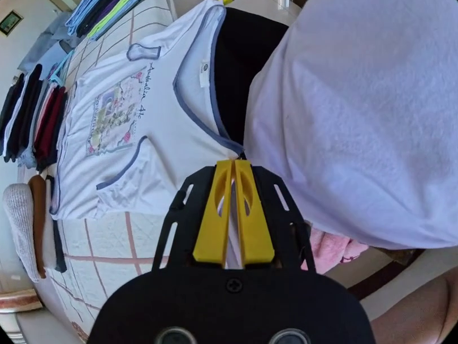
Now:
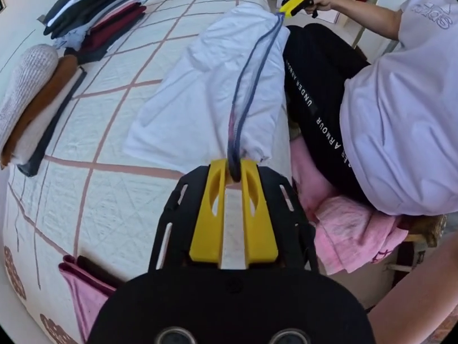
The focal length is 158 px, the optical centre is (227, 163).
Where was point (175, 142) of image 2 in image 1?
[122, 238]
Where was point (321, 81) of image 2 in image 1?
[223, 101]
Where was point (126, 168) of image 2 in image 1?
[109, 259]
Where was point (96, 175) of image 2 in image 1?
[98, 266]
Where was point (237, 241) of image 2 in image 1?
hidden
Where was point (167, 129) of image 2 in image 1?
[114, 229]
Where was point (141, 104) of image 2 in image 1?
[94, 210]
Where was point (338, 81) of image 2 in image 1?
[241, 92]
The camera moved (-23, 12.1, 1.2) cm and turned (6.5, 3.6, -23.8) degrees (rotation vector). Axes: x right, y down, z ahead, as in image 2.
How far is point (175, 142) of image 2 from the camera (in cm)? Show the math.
Match in image 1: (122, 238)
Lens distortion: too large to triangulate
Depth by eye: about 25.0 cm
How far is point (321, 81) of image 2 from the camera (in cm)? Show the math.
Match in image 1: (223, 101)
Lens distortion: too large to triangulate
Depth by eye: about 34.4 cm
